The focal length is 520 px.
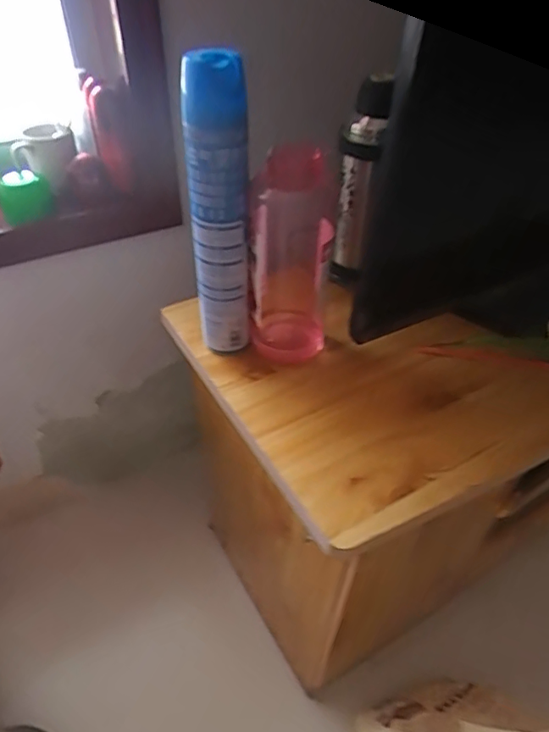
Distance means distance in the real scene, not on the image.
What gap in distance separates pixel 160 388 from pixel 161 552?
422mm

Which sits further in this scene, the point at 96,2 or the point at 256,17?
the point at 96,2

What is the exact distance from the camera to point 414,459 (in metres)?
0.57

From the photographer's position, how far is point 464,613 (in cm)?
109.5

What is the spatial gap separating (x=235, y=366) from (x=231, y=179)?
0.24 meters

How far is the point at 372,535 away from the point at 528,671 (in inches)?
30.44

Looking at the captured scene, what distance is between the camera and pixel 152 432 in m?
1.16

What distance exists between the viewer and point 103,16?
78.5cm

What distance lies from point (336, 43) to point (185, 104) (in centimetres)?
21.9

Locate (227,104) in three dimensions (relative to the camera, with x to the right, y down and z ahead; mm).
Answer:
(-45, -252, 498)

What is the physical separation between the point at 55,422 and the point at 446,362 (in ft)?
2.54

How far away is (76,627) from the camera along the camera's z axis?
1.22 m

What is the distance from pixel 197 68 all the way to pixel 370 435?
1.377ft

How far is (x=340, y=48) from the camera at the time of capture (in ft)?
1.96

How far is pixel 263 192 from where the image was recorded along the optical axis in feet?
1.73

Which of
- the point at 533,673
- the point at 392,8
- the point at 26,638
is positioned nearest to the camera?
the point at 392,8

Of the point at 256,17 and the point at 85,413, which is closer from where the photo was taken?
the point at 256,17

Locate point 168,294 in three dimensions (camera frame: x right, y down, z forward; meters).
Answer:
(-0.193, -0.130, 0.935)

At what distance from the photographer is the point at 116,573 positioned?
1236mm

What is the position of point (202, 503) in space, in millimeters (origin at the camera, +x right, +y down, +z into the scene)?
(-165, 313, 1175)

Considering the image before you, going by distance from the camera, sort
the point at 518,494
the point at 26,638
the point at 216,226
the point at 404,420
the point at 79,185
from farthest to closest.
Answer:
1. the point at 26,638
2. the point at 79,185
3. the point at 518,494
4. the point at 404,420
5. the point at 216,226

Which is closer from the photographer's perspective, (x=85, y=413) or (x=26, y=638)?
(x=85, y=413)

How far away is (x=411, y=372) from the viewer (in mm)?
685
